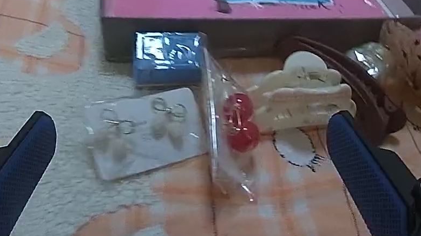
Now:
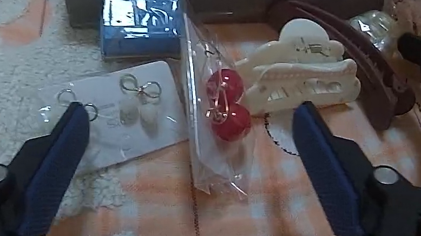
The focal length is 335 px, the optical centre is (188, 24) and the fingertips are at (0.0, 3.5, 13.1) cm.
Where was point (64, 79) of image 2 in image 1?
[104, 102]
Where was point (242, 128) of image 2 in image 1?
[251, 142]
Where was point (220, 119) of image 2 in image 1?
[235, 133]
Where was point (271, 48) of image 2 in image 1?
[277, 76]
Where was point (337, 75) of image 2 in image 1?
[333, 97]
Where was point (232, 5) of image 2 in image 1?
[245, 42]
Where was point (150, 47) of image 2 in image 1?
[176, 77]
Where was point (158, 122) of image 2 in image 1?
[183, 137]
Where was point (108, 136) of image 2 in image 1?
[141, 147]
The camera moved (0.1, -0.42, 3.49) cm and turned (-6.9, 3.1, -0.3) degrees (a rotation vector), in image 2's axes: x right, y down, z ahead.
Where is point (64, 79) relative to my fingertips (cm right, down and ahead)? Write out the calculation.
Same point in image 1: (104, 102)
Lens distortion: too large to triangulate
Depth by eye ~ 16.1 cm
Right of the camera ~ -6.4 cm
Down from the camera ~ 2.8 cm
Offset = (right, down, depth) - fingertips = (-6.4, 2.8, 16.1) - (0.0, 3.5, 13.1) = (-6.4, -0.7, 3.0) cm
Between the fingers? no
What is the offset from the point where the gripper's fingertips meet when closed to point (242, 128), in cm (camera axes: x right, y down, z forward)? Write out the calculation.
Same point in image 1: (251, 142)
Lens distortion: small
With the camera's turn undone = (251, 142) rotated by (6.9, -3.1, 0.3) degrees = (230, 98)
Parallax in y = 98 - 128 = -30 px
Pixels from centre = 98 - 24 = 74 px
Depth = (focal length * move down - pixels from centre * move ahead) / parallax = (335 * (-0.42) - 74 * 3.49) / (-30) = (-140.7 - 258.26) / (-30) = -398.96 / (-30) = 13.3 cm
Right of the camera ~ 2.2 cm
Down from the camera ~ 4.3 cm
Offset = (right, down, depth) - fingertips = (2.2, 4.3, 13.3) - (0.0, 3.5, 13.1) = (2.2, 0.8, 0.2) cm
Between the fingers? maybe
